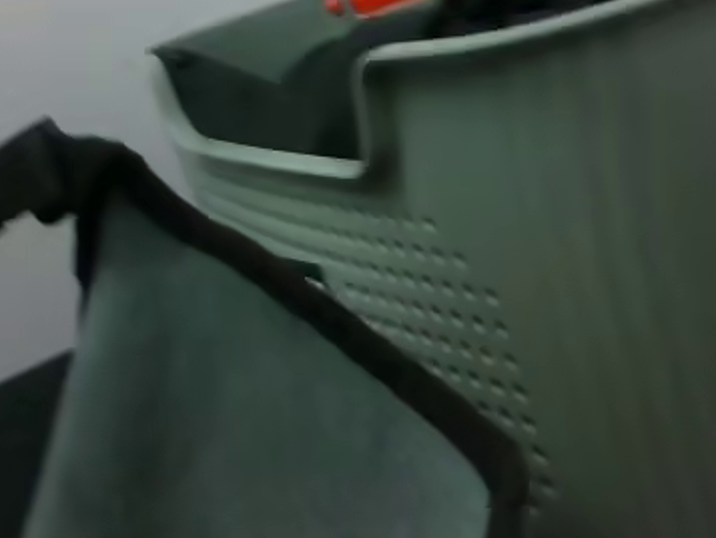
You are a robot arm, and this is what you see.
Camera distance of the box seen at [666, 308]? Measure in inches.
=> Depth: 12.4 inches.
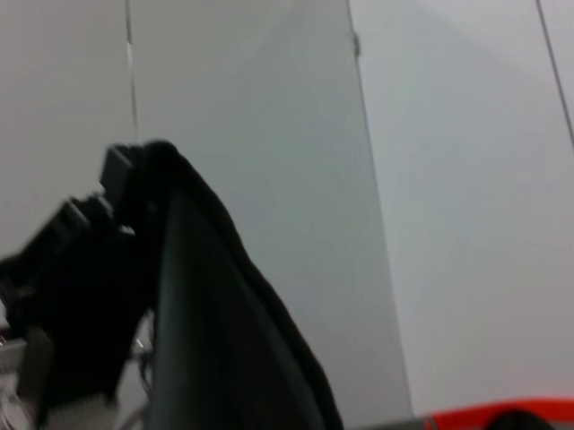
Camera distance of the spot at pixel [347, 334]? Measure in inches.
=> Depth: 32.0 inches.
